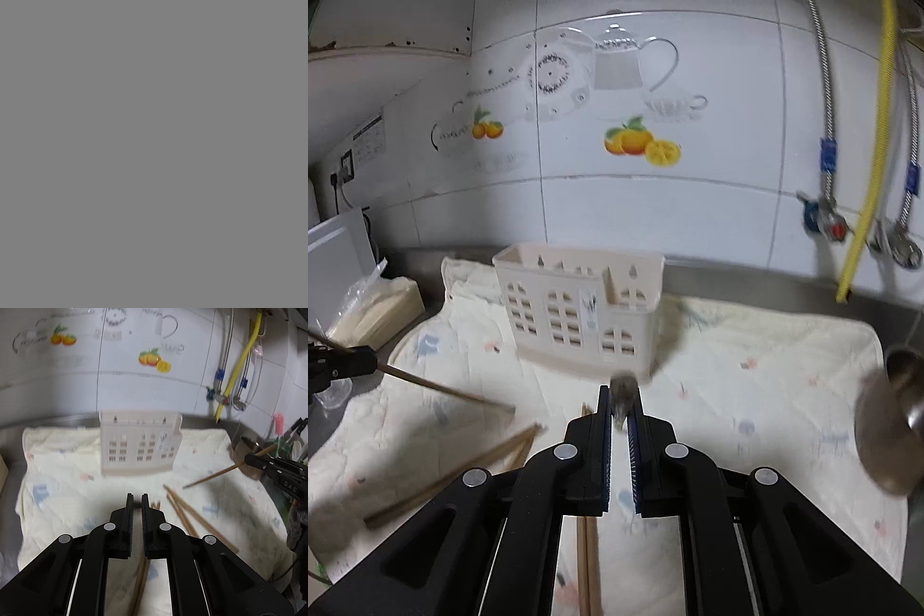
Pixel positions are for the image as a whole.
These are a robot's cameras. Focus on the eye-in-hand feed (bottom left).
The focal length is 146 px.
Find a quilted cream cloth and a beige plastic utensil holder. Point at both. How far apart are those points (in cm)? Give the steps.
Quilted cream cloth: pixel (60, 488), depth ~ 28.8 cm
Beige plastic utensil holder: pixel (139, 443), depth ~ 30.2 cm
Gap in the image plane ~ 19.9 cm
Depth gap = 30.2 - 28.8 = 1.4 cm
Straight-line distance = sqrt(gap in the image plane**2 + depth gap**2) = sqrt(19.9**2 + 1.4**2) = 19.9 cm
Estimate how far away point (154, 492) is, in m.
0.328
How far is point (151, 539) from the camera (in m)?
0.070
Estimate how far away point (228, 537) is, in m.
0.240
